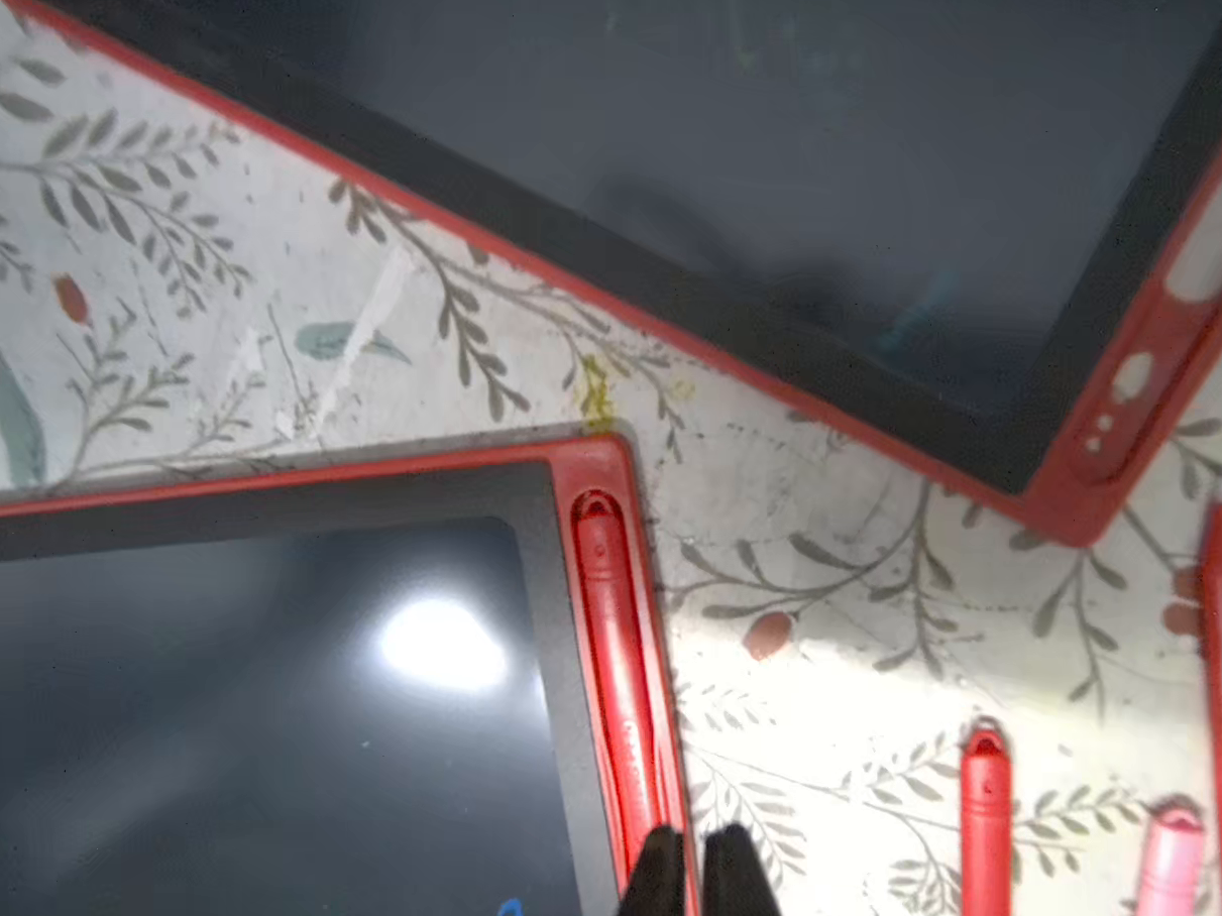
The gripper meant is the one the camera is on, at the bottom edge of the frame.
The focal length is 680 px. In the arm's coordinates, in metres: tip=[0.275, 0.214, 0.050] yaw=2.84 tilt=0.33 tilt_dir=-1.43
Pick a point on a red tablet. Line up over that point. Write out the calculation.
Red tablet: at (186, 775)
Where the gripper would land: (740, 712)
Error right in the picture ≈ -0.127 m
Error up in the picture ≈ -0.024 m
Picture right, in the arm's axes = (cos(yaw), sin(yaw)) = (cos(2.84), sin(2.84)) = (-0.955, 0.297)
Picture up, in the arm's axes = (-sin(yaw), cos(yaw)) = (-0.297, -0.955)
Move = error right × picture right + error up × picture up = -0.127 × (-0.955, 0.297) + (-0.024) × (-0.297, -0.955) = (0.128, -0.015) m
Goal = tip + move = (0.275, 0.214) + (0.128, -0.015) = (0.403, 0.199) m
Length of the move = √(0.128² + (-0.015)²) = 0.129 m
Lined up already (within 0.02 m)? 0.129 ≥ 0.02, so no
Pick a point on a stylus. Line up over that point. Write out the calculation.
Stylus: at (615, 639)
Where the gripper would land: (740, 712)
Error right in the picture ≈ -0.024 m
Error up in the picture ≈ 0.014 m
Picture right, in the arm's axes = (cos(yaw), sin(yaw)) = (cos(2.84), sin(2.84)) = (-0.955, 0.297)
Picture up, in the arm's axes = (-sin(yaw), cos(yaw)) = (-0.297, -0.955)
Move = error right × picture right + error up × picture up = -0.024 × (-0.955, 0.297) + 0.014 × (-0.297, -0.955) = (0.019, -0.020) m
Goal = tip + move = (0.275, 0.214) + (0.019, -0.020) = (0.294, 0.194) m
Length of the move = √(0.019² + (-0.020)²) = 0.028 m
Lined up already (within 0.02 m)? 0.028 ≥ 0.02, so no
